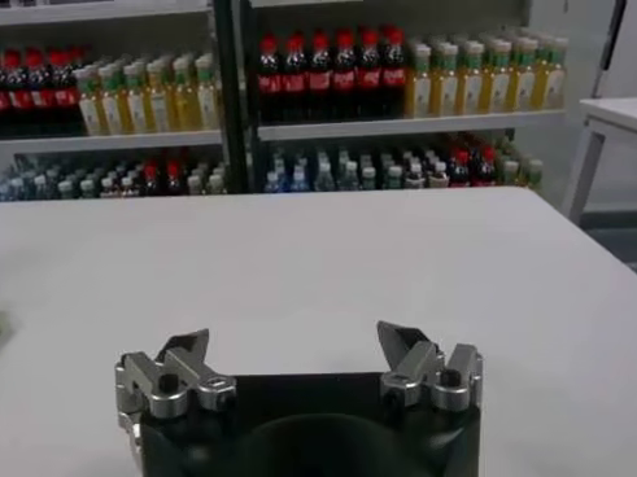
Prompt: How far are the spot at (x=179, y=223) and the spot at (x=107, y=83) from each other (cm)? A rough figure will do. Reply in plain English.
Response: Between the spot at (x=179, y=223) and the spot at (x=107, y=83), the distance is 93 centimeters.

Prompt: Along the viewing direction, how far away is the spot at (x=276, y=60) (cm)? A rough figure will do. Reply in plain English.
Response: The spot at (x=276, y=60) has a depth from the camera of 121 centimeters.

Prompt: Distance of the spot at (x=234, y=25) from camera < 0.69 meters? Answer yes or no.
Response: No.

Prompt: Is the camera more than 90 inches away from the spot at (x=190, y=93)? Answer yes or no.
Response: No.

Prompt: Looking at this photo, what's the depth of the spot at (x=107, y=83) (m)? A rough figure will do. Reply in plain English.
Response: The spot at (x=107, y=83) appears at a camera distance of 1.22 meters.

